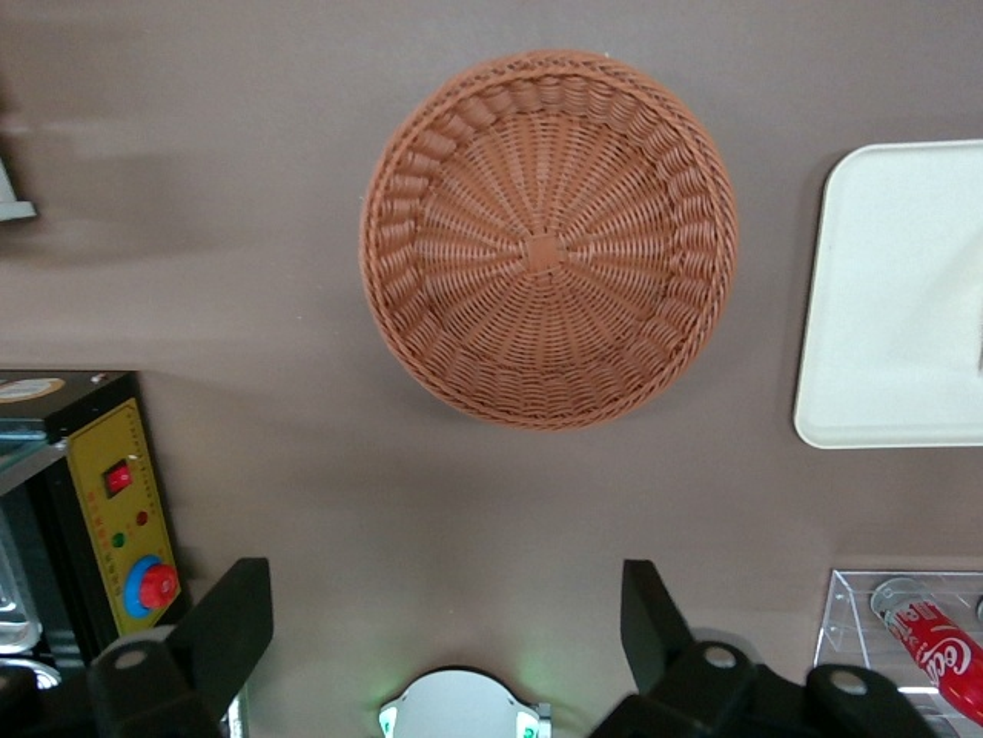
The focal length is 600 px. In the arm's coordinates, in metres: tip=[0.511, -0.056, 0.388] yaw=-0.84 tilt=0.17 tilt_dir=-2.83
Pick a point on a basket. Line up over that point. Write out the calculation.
Basket: pixel (546, 239)
Spot straight below the gripper: (508, 299)
Gap right in the image ~ 0.032 m
Gap up in the image ~ 0.052 m
Image right, in the arm's axes = (cos(yaw), sin(yaw)) = (cos(-0.84), sin(-0.84)) = (0.667, -0.745)
Image up, in the arm's axes = (-sin(yaw), cos(yaw)) = (0.745, 0.667)
Move = gap right * image right + gap up * image up = 0.032 * (0.667, -0.745) + 0.052 * (0.745, 0.667) = (0.060, 0.011) m
Goal = tip + move = (0.511, -0.056) + (0.060, 0.011) = (0.571, -0.045) m
Distance to move = sqrt(0.060**2 + 0.011**2) = 0.061 m
Already lined up (within 0.02 m)? 0.061 >= 0.02, so no
